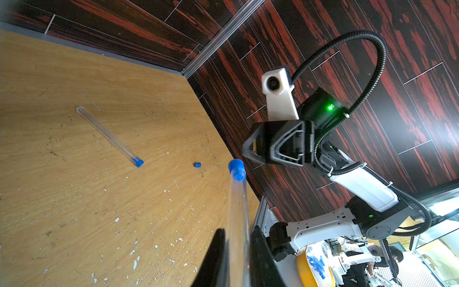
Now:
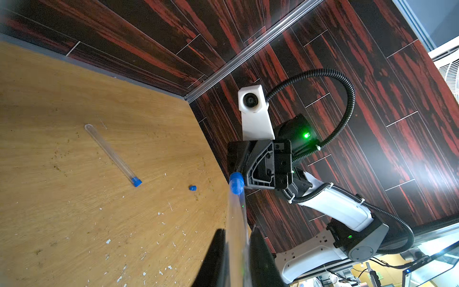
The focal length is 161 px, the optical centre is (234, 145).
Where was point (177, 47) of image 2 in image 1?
[164, 12]
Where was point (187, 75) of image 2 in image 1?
[180, 46]
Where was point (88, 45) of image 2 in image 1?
[66, 18]
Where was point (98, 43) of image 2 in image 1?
[74, 14]
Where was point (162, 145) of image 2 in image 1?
[162, 124]
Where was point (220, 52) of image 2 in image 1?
[214, 15]
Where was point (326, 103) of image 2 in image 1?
[336, 64]
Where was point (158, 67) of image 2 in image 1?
[147, 38]
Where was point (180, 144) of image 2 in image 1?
[180, 122]
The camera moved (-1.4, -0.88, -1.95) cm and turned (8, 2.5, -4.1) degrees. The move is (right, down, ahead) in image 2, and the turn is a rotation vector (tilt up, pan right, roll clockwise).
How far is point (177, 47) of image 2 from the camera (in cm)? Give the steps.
In image 1: (164, 12)
Lens distortion: small, but non-square pixels can throw off triangulation
Depth ≈ 53.2 cm
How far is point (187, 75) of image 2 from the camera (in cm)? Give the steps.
In image 1: (180, 46)
Lens distortion: small, but non-square pixels can throw off triangulation
Depth ≈ 70.2 cm
